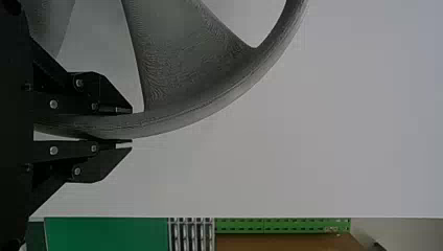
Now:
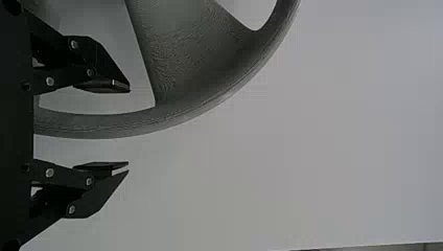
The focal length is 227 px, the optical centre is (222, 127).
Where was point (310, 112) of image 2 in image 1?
[314, 96]
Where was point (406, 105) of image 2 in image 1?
[413, 87]
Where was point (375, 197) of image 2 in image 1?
[378, 173]
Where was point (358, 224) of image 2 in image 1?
[361, 197]
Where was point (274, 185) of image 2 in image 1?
[280, 161]
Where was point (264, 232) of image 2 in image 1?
[272, 201]
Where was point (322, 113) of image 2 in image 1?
[325, 97]
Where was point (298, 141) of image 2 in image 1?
[302, 123]
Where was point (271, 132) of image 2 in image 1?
[277, 115]
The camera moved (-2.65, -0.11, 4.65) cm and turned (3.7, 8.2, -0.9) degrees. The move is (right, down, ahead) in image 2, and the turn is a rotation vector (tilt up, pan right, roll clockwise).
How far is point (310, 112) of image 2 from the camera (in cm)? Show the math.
Match in image 1: (314, 96)
Lens distortion: small
With the camera's turn undone = (314, 96) rotated by (-3.7, -8.2, 0.9) degrees = (278, 113)
Parallax in x = 278 − 310 = -32 px
Pixels from centre = 278 − 222 = 56 px
Depth = (focal length × move right − pixels from centre × move ahead) / parallax = (227 × (-2.65) − 56 × 4.65) / (-32) = (-601.55 − 260.4) / (-32) = -861.95 / (-32) = 26.9 cm
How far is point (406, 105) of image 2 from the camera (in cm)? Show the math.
Match in image 1: (413, 87)
Lens distortion: small
With the camera's turn undone = (413, 87) rotated by (-3.7, -8.2, 0.9) degrees = (362, 108)
Parallax in x = 362 − 406 = -44 px
Pixels from centre = 362 − 222 = 140 px
Depth = (focal length × move right − pixels from centre × move ahead) / parallax = (227 × (-2.65) − 140 × 4.65) / (-44) = (-601.55 − 651) / (-44) = -1252.55 / (-44) = 28.5 cm
